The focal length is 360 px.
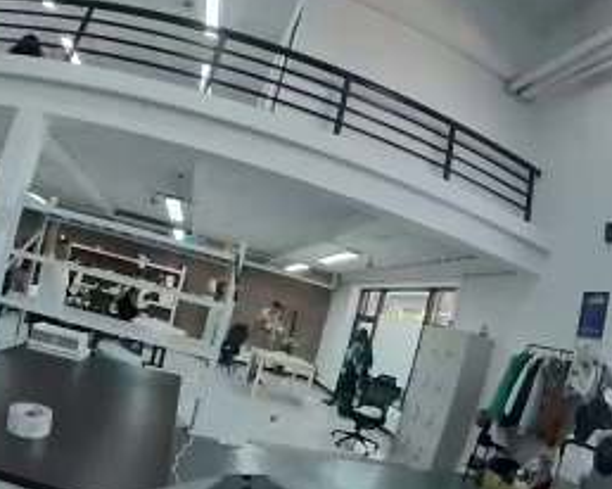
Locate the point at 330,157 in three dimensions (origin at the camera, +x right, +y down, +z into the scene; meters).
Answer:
(0.241, -0.814, 3.432)

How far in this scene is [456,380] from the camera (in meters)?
4.340

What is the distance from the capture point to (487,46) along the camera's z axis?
461.6 cm

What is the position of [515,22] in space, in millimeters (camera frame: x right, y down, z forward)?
(2765, -2914, 4232)

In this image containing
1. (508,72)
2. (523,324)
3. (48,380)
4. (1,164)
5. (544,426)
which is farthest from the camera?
(508,72)

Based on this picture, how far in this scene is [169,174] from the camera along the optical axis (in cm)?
478.7

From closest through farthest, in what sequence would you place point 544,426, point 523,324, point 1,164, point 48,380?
point 48,380
point 1,164
point 544,426
point 523,324

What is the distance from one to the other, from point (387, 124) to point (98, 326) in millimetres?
3566

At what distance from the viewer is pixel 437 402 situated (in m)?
4.479

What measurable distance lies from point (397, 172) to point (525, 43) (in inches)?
119.56

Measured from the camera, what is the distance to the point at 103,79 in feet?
9.156

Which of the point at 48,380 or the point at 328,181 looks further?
the point at 328,181

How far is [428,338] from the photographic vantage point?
5.148 m

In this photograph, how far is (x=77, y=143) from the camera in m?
4.189

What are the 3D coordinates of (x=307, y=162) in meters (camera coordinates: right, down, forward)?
(0.020, -0.758, 3.366)

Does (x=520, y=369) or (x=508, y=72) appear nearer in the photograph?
(x=520, y=369)

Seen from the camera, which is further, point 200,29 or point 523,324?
point 523,324

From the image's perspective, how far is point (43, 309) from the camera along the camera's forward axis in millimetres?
2649

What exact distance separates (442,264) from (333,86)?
3.567 m

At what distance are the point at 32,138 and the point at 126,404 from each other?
279.3cm

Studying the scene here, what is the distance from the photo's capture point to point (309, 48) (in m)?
4.062

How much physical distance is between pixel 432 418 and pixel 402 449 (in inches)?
29.14

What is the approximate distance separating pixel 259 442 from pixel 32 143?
12.904ft
